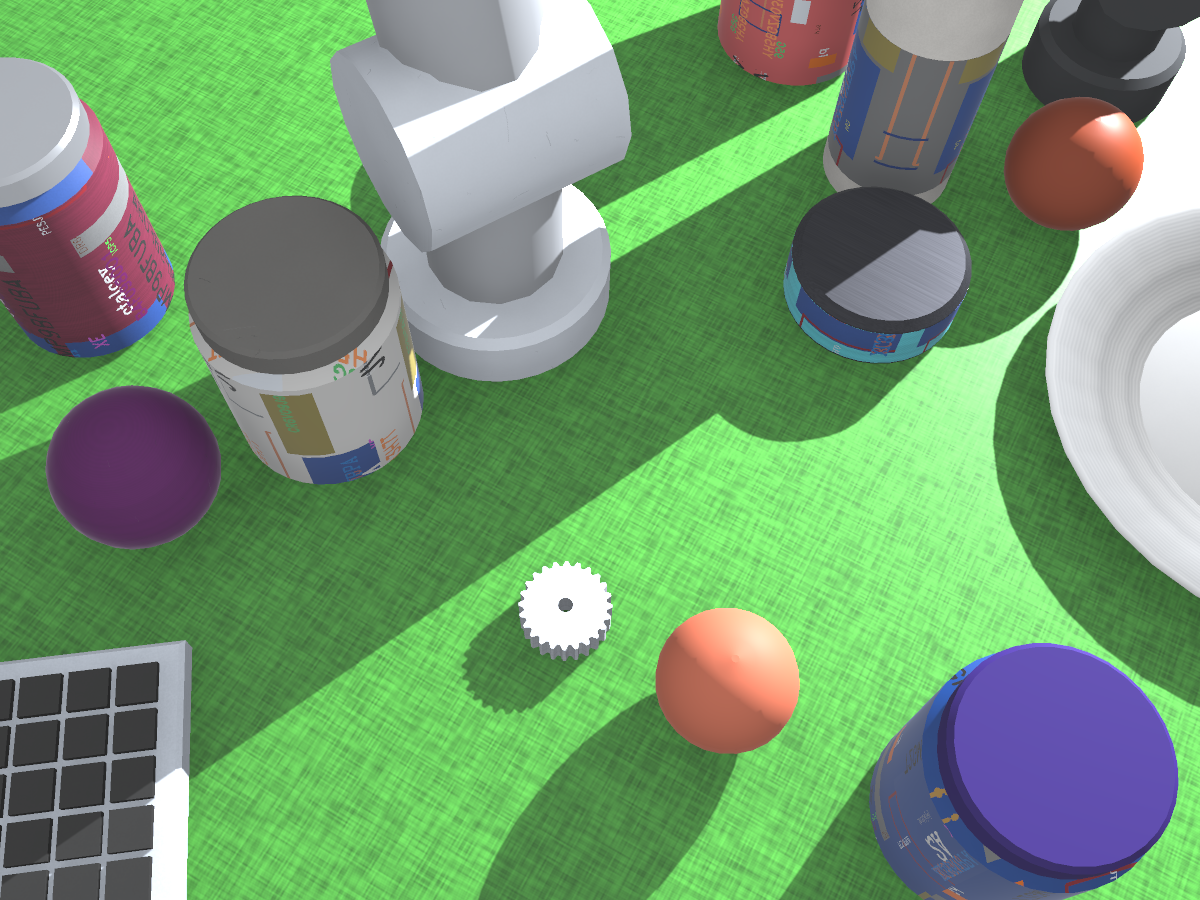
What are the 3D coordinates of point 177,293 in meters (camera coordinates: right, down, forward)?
(-0.207, -0.077, 0.584)

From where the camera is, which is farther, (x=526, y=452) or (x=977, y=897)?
(x=526, y=452)

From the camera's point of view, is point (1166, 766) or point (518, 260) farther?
point (518, 260)

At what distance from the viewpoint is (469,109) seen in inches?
17.10

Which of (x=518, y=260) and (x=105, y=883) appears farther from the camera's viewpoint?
(x=518, y=260)

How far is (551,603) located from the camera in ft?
1.636

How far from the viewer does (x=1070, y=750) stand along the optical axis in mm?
382

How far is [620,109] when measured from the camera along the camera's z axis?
0.461 m

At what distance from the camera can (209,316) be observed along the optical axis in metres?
0.449

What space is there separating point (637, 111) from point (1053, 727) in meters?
0.396

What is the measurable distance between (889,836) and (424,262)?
31.8 cm

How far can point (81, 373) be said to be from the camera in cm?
56.3

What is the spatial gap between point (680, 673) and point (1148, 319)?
1.005ft

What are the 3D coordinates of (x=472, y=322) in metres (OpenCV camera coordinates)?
(-0.058, -0.058, 0.538)

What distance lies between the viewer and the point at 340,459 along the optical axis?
513 millimetres

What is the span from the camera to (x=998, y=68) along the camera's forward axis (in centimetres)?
66.2

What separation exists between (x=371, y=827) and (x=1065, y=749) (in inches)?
10.27
